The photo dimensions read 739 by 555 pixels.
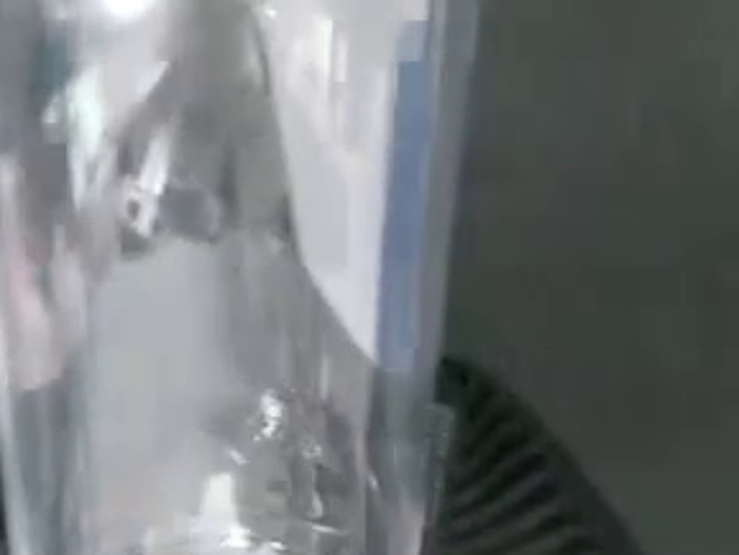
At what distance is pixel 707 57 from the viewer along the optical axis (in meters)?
0.148

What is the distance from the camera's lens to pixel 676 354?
16.8 cm

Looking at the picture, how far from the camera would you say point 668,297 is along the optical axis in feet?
0.536

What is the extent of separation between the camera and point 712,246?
0.161m

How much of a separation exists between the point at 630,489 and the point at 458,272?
0.149 feet

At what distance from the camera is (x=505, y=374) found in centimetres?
16.7

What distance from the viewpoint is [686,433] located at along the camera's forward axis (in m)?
0.174

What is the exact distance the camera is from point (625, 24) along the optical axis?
14.5cm

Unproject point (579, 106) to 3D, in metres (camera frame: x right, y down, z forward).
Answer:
(0.026, -0.021, 0.149)

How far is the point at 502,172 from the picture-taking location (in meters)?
0.152

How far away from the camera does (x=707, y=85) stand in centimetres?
15.0

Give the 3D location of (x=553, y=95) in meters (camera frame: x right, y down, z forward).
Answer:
(0.023, -0.023, 0.148)

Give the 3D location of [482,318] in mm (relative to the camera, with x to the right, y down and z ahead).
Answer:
(15, 6, 162)

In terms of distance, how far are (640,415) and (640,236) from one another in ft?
0.093
